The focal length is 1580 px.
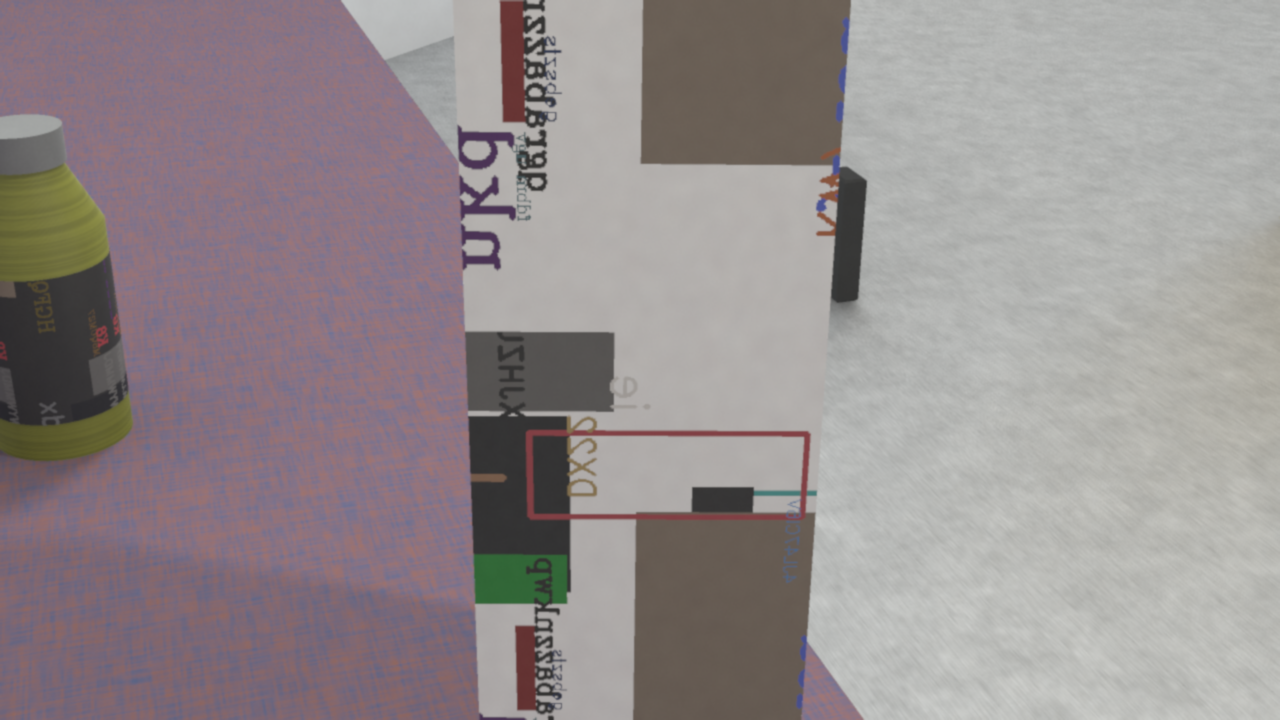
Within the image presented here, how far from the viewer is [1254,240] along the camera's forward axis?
290.9 centimetres

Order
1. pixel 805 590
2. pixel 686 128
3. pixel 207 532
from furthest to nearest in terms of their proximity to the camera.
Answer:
pixel 207 532 > pixel 805 590 > pixel 686 128

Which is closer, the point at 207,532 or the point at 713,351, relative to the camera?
the point at 713,351

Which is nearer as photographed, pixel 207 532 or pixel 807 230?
pixel 807 230

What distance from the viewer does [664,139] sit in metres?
0.226

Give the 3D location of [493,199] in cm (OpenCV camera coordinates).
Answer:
(-2.1, -2.3, 23.0)

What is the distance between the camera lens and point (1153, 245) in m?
2.878

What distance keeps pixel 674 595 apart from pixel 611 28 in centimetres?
9.4

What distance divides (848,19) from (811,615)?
1612 mm

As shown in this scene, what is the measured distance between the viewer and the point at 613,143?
22.7cm

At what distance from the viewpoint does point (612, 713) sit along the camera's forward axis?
269 millimetres

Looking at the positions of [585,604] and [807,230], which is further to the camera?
[585,604]

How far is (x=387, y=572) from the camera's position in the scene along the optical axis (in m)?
0.522

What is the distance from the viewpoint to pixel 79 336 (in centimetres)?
57.4

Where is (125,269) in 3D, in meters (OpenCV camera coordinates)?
(-0.248, -0.044, 0.761)

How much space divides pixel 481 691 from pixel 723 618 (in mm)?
43

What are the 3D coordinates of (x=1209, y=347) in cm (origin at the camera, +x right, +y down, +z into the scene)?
(89.1, -2.0, 247.1)

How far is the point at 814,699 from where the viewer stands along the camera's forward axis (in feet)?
1.519

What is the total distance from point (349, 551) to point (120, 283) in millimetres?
277

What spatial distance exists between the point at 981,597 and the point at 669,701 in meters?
1.619

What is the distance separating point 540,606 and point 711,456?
3.9 cm

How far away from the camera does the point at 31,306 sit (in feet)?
1.842

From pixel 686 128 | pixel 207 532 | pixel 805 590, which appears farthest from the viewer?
pixel 207 532
